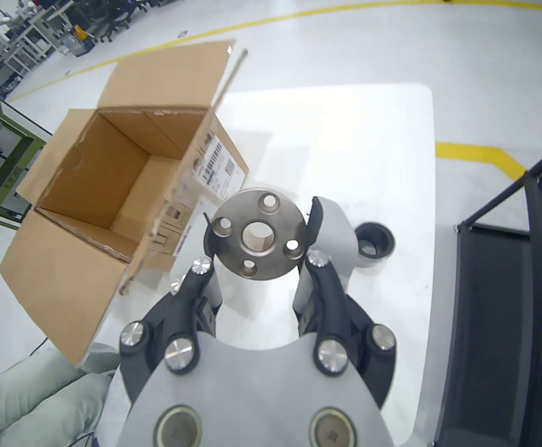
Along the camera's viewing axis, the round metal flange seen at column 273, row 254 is 0.12 meters out.
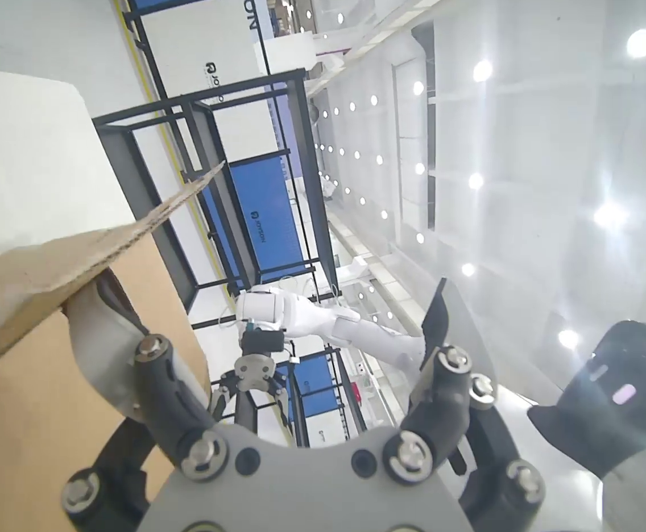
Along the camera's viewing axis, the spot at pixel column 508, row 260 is 4.41 meters out.
